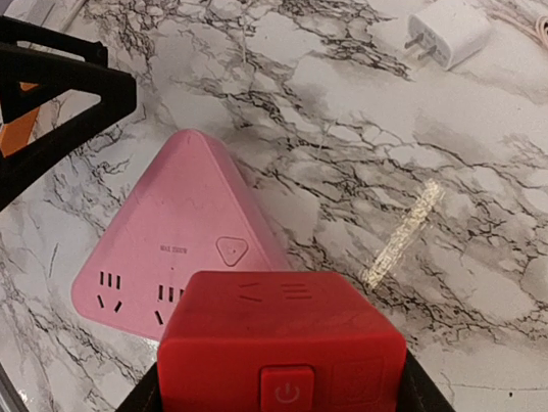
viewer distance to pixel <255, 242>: 165 millimeters
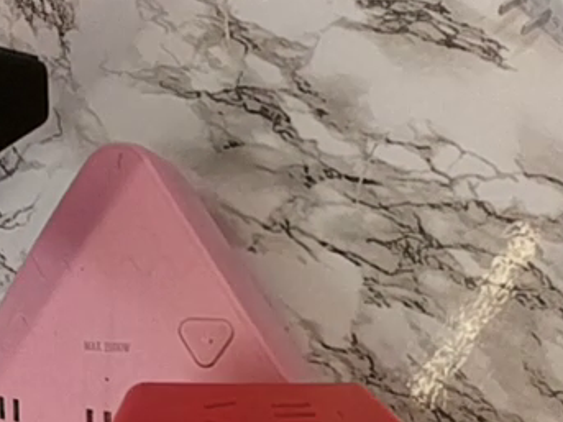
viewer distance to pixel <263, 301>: 174 millimeters
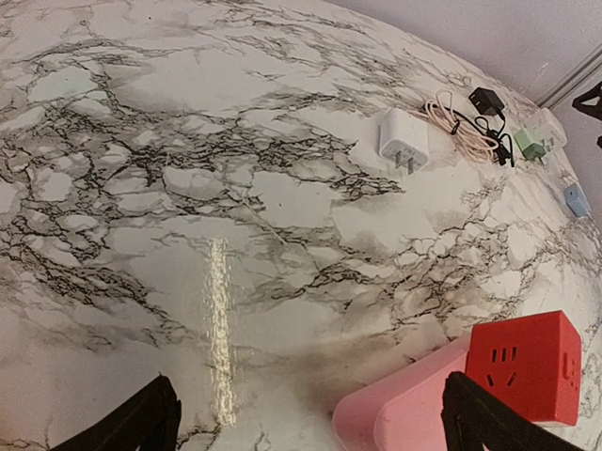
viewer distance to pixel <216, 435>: 136 millimeters
